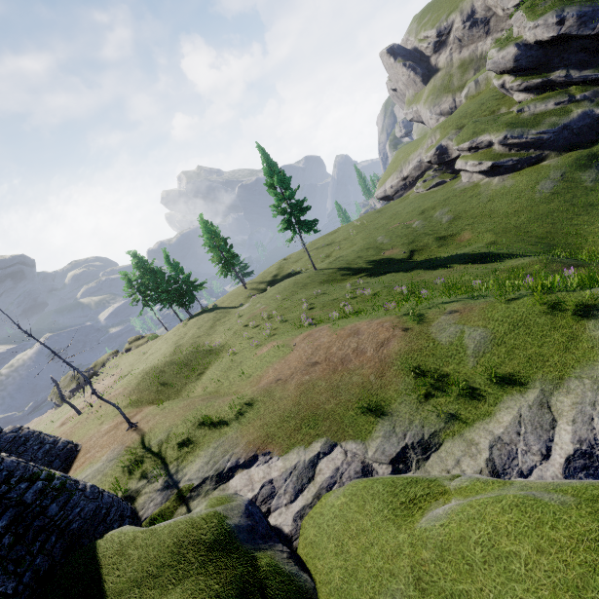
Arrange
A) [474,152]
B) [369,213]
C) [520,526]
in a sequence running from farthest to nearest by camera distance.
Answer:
[369,213], [474,152], [520,526]

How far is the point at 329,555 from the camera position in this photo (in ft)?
24.6

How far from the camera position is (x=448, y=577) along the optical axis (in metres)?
5.27

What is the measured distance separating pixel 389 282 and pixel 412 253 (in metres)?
8.87

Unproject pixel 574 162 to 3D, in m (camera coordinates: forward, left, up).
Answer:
(31.41, -27.56, 13.77)

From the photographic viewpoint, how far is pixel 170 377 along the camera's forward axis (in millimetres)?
23613

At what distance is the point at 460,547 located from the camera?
5.42m

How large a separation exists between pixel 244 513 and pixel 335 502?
2.61 metres

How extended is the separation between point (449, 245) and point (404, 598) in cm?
3177

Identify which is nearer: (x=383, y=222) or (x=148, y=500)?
(x=148, y=500)

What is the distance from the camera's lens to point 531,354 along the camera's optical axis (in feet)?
32.5

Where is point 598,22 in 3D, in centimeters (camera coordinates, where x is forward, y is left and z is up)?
(2978, -2834, 2620)

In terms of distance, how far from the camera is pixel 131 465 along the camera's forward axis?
1373 cm

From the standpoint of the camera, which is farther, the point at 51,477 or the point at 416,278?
the point at 416,278

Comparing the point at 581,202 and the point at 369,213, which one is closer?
the point at 581,202

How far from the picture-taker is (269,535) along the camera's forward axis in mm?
8572

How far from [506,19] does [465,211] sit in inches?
1691

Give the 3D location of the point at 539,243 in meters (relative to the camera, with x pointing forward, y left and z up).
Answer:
(26.14, -20.06, 4.64)

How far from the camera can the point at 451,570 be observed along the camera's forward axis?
530 centimetres

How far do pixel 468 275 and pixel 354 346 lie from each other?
13076 mm

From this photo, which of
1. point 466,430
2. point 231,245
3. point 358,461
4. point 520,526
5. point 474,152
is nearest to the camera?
point 520,526

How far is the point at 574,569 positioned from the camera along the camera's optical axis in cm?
418

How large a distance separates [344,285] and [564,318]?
66.3 feet
